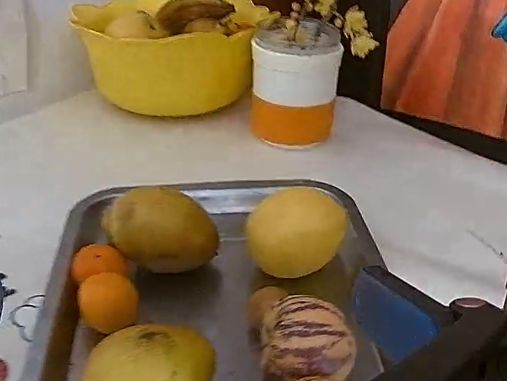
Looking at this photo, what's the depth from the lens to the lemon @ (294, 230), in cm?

30.0 centimeters

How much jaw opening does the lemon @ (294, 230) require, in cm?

5.9 centimeters

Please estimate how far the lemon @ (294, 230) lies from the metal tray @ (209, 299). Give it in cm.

6.4 centimeters

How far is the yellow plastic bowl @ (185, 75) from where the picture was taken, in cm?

49.3 centimeters

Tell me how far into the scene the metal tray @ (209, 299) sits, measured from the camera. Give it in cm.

31.0 centimeters

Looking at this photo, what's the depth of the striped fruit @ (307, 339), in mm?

222 millimeters

